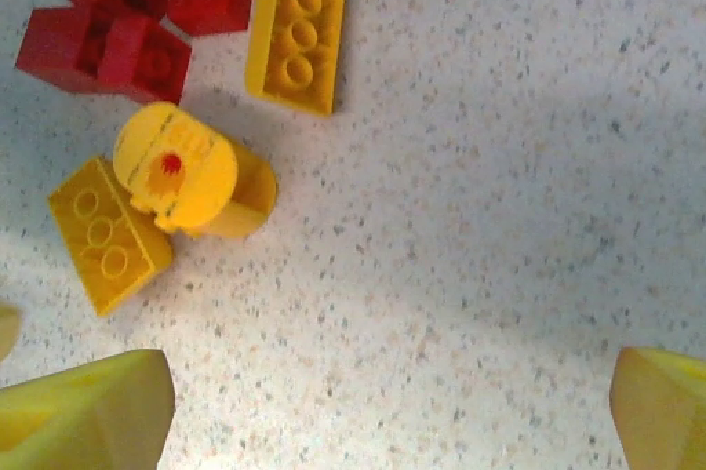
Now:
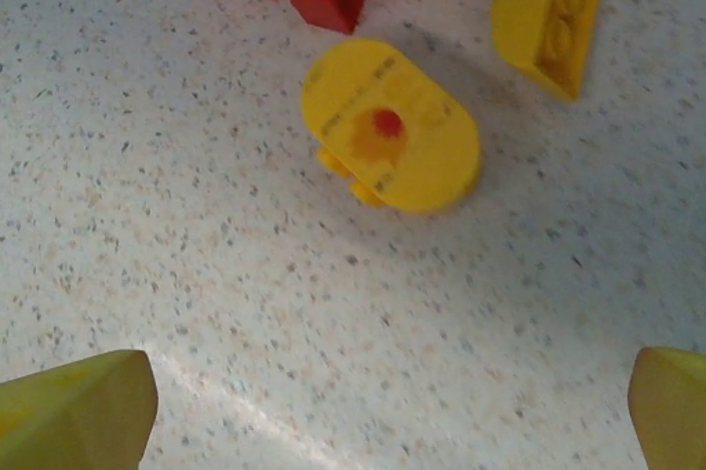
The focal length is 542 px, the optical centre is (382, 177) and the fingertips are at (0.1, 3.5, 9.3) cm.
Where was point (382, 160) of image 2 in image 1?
[169, 192]
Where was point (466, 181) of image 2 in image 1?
[230, 192]
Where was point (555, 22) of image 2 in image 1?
[290, 59]
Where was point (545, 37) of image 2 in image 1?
[275, 72]
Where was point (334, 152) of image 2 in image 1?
[138, 195]
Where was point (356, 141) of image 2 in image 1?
[150, 182]
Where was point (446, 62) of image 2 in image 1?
[245, 111]
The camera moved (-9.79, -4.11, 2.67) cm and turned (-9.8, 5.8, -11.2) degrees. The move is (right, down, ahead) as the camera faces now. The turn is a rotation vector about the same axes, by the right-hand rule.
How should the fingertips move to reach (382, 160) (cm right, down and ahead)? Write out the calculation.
Match in image 1: (169, 192)
Lens distortion: small
With the camera's turn undone = (169, 192) rotated by (9.8, -5.8, 11.2) degrees = (109, 47)
Shift in x = 109 - 382 = -273 px
Pixels from centre = 109 - 382 = -273 px
Depth = (focal length * move right - pixels from centre * move ahead) / shift = (542 * (-9.79) - (-273) * 2.67) / (-273) = (-5306.18 - (-728.91)) / (-273) = -4577.27 / (-273) = 16.8 cm
Right of the camera = (x - centre x) * depth / focal length = (382 - 382) * 16.8 / 542 = 0.0 cm
Down from the camera = (y - centre y) * depth / focal length = (160 - 177) * 16.8 / 542 = -0.5 cm
From the fingertips = (right, down, depth) - fingertips = (0.0, -0.5, 16.8) - (0.1, 3.5, 9.3) = (-0.1, -4.0, 7.5) cm
Would the fingertips close on that exact spot? no
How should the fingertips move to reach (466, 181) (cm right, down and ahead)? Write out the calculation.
Match in image 1: (230, 192)
Lens distortion: small
With the camera's turn undone = (230, 192) rotated by (9.8, -5.8, 11.2) degrees = (176, 61)
Shift in x = 176 - 466 = -290 px
Pixels from centre = 176 - 382 = -206 px
Depth = (focal length * move right - pixels from centre * move ahead) / shift = (542 * (-9.79) - (-206) * 2.67) / (-290) = (-5306.18 - (-550.02)) / (-290) = -4756.16 / (-290) = 16.4 cm
Right of the camera = (x - centre x) * depth / focal length = (466 - 382) * 16.4 / 542 = 2.5 cm
Down from the camera = (y - centre y) * depth / focal length = (181 - 177) * 16.4 / 542 = 0.1 cm
From the fingertips = (right, down, depth) - fingertips = (2.5, 0.1, 16.4) - (0.1, 3.5, 9.3) = (2.4, -3.4, 7.1) cm
Would the fingertips close on that exact spot? no
